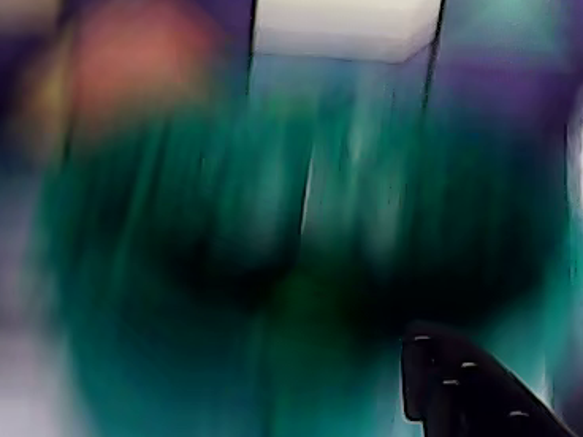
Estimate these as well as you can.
Query: The spot at pixel (412,68) — depth (mm)? Tell me briefly.
Result: 307 millimeters from the camera.
Query: Checking: how far is the spot at pixel (106,103) from my camera right now (mm)? Tell me briefly.
Result: About 308 millimeters from the camera.
Query: Depth estimate for the spot at pixel (545,111), please. Use mm. Tell me briefly.
Result: Roughly 321 millimeters.
Query: distance from camera to the spot at pixel (564,124) (mm)? Tell me briefly.
Result: Looks like 325 millimeters.
Query: Does the spot at pixel (45,57) sit beyond the 160 millimeters mark from the camera? Return a boolean.
Result: True
Query: In three-dimensional space, how far apart are the spot at pixel (406,103) and the spot at pixel (545,111) (mm)? Tell me briefly.
Result: approx 45 millimeters
Query: How far into the scene is the spot at pixel (406,103), counting from the camera (mm)? Tell me briefly.
Result: Somewhere near 314 millimeters.
Query: Where along the depth axis is the spot at pixel (19,92), counting from the camera (mm)? Answer in a sentence.
Result: I'd estimate 305 millimeters.
